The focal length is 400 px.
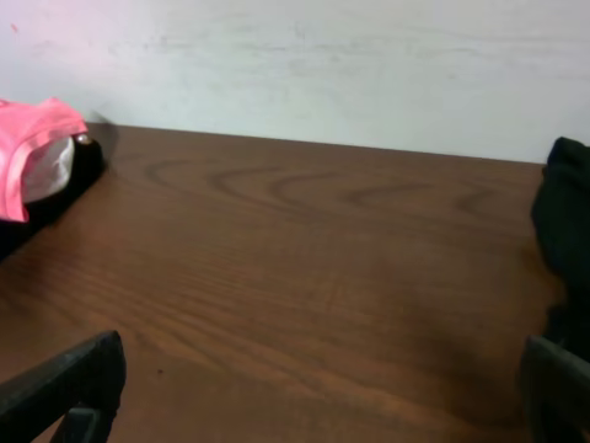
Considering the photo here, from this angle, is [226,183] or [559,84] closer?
[559,84]

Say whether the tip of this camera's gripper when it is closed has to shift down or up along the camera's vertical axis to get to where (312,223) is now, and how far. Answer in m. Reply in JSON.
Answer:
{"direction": "up", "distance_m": 0.032}

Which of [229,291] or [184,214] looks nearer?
[229,291]

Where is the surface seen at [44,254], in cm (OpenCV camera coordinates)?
(-31.2, 4.1, 51.7)

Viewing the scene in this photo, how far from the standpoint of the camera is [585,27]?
37.0 centimetres

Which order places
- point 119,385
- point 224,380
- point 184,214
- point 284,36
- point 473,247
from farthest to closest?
point 184,214
point 284,36
point 473,247
point 224,380
point 119,385

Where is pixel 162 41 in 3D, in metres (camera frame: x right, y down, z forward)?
(-0.183, -0.251, 0.565)

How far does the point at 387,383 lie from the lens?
33.3 centimetres

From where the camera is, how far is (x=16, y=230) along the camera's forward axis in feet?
1.77

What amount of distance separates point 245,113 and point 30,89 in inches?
17.09

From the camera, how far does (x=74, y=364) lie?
80 millimetres

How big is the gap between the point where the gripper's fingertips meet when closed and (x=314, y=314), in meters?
0.30

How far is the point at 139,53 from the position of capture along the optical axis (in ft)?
1.95

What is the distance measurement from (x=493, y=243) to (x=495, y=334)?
0.357ft

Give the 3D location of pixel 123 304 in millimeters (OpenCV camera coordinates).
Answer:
(-183, 89, 440)

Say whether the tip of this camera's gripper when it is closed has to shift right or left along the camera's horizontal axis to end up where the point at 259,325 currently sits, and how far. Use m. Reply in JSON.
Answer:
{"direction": "left", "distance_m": 0.039}

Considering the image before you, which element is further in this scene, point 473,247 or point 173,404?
point 473,247

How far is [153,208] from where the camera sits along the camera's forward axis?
546mm

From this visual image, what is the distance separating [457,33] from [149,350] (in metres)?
0.46

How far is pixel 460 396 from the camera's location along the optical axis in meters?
0.31

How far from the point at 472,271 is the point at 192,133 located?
0.48m

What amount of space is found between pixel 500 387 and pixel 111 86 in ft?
2.24

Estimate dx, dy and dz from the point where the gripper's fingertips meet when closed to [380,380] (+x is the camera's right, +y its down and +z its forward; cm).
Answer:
(6.7, 10.1, 24.1)

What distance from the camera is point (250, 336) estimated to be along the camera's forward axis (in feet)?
1.27

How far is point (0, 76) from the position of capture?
74.9cm

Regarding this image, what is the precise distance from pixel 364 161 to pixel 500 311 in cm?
26.7

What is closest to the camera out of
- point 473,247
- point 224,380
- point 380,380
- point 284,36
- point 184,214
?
point 380,380
